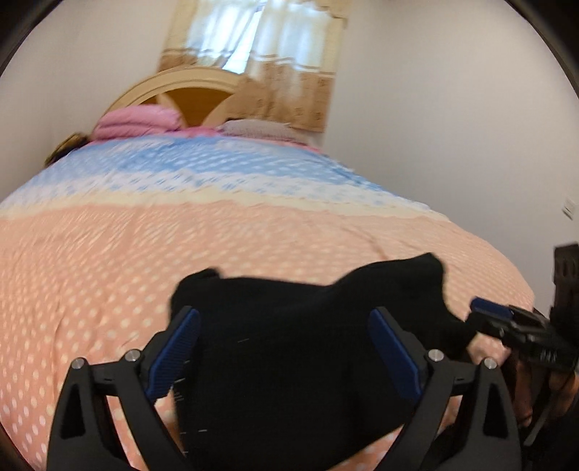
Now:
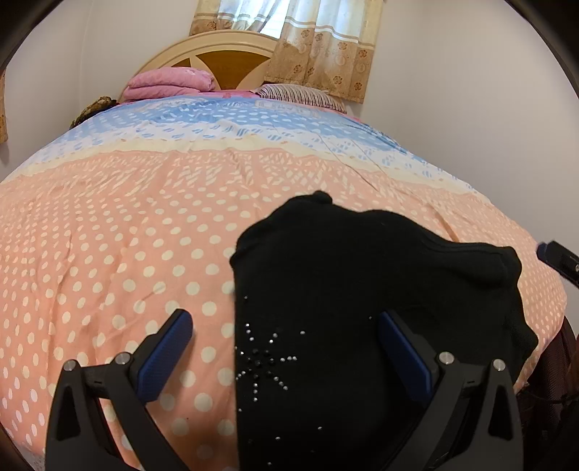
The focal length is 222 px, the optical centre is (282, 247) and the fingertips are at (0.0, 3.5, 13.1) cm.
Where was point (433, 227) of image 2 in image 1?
[370, 261]
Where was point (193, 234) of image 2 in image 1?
[156, 292]
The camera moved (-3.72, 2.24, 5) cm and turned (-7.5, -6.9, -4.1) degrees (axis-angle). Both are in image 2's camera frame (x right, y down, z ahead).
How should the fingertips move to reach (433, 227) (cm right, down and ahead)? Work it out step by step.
In image 1: (370, 261)
Lens distortion: too large to triangulate
Depth by eye ≈ 26.8 cm
Right of the camera ≈ 21.9 cm
Down from the camera ≈ -2.9 cm
Offset = (right, down, depth) − fingertips = (21.9, -2.9, 26.8) − (0.0, 3.5, 13.1) = (21.9, -6.4, 13.7) cm
Between the fingers? no
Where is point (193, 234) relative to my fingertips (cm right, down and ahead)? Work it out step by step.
In image 1: (156, 292)
Lens distortion: too large to triangulate
Depth by eye ≈ 19.0 cm
Right of the camera ≈ -8.1 cm
Down from the camera ≈ -1.1 cm
Offset = (right, down, depth) − fingertips = (-8.1, -1.1, 19.0) − (0.0, 3.5, 13.1) = (-8.1, -4.6, 5.9) cm
Between the fingers? no
